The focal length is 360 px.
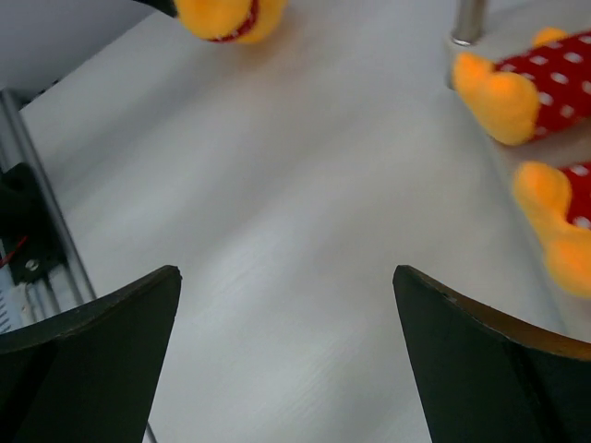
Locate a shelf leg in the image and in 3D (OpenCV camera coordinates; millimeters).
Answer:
(470, 22), at (162, -187, 331)

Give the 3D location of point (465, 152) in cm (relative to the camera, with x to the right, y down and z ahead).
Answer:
(17.9, -7.6, 37.9)

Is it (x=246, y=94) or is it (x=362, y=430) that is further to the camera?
(x=246, y=94)

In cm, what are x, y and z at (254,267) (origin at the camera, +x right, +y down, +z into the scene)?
(-4.4, 4.6, 38.8)

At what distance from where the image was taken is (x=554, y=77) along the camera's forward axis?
0.25 meters

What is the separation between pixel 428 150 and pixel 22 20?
669 mm

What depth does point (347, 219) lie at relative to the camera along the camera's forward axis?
0.38 meters

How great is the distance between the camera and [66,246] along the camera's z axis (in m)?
0.46

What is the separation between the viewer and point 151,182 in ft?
1.54

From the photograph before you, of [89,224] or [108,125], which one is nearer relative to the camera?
[89,224]

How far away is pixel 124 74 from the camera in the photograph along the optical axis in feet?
1.88

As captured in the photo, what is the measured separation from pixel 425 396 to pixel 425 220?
26.7cm

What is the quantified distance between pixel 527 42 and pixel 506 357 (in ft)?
1.23

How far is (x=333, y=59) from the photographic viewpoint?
0.47m

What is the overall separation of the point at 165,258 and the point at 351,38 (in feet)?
1.22

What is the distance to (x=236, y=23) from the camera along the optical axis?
1.257 ft

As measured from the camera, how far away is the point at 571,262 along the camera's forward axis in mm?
203

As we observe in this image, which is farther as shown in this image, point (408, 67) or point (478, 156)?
point (408, 67)
